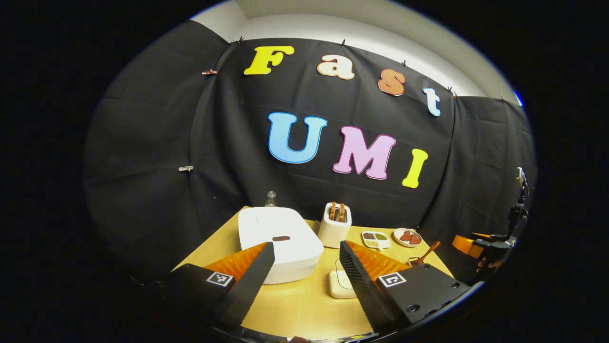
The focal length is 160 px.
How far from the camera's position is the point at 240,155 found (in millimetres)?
826

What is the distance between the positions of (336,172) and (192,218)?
3.429ft

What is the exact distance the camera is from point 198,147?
0.787 metres

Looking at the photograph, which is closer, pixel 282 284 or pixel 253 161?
pixel 282 284

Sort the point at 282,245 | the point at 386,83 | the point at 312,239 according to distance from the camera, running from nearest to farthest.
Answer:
the point at 282,245, the point at 312,239, the point at 386,83

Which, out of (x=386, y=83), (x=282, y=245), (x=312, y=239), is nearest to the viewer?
(x=282, y=245)

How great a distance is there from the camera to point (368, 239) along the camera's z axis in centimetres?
70.7

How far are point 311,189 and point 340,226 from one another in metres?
0.360

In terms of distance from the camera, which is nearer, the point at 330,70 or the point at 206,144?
the point at 330,70

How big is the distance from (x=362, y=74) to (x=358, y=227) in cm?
109.7

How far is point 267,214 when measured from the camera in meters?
0.531

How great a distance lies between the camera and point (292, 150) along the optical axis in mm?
858

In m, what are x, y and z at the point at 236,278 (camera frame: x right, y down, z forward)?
(-0.046, 0.080, 0.071)

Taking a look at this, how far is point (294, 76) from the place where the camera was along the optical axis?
0.746 meters

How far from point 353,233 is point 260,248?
0.793m

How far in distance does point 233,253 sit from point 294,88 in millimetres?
1004

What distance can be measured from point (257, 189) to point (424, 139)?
1172 mm

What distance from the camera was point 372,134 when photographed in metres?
0.811

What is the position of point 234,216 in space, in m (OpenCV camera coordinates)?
(-0.394, 0.264, 0.755)

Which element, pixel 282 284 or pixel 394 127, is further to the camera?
pixel 394 127

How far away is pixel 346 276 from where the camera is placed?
0.433 metres

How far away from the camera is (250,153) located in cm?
84.2

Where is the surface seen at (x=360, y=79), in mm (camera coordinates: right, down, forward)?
(345, -666, 721)
